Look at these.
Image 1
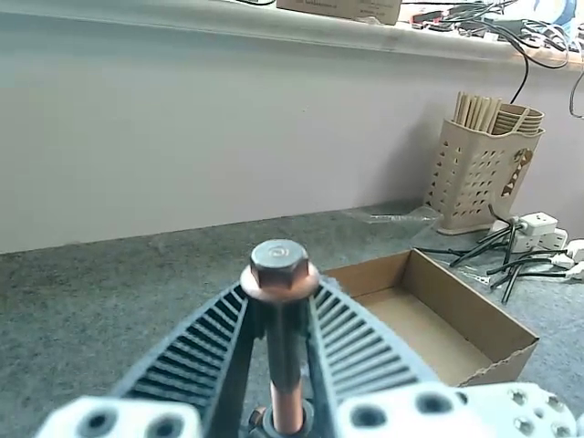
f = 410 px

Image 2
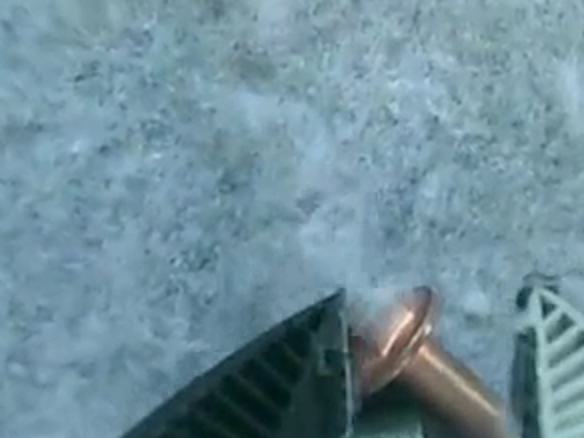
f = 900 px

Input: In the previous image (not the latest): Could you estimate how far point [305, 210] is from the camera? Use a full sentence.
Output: Looking through the camera, point [305, 210] is about 621 millimeters away.
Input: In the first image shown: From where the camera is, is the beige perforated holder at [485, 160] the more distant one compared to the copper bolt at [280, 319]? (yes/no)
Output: Yes.
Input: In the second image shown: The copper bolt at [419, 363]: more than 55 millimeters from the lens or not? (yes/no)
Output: Yes.
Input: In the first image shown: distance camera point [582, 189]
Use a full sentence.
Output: Point [582, 189] has a depth from the camera of 958 millimeters.
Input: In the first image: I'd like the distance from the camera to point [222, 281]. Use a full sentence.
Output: Point [222, 281] appears at a camera distance of 451 millimeters.
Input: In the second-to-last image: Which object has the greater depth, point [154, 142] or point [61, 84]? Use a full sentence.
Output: Seen from the camera, of point [154, 142] and point [61, 84] the further one is point [154, 142].
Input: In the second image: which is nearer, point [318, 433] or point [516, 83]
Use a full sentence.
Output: Comparing point [318, 433] with point [516, 83], the nearer to the camera is point [318, 433].
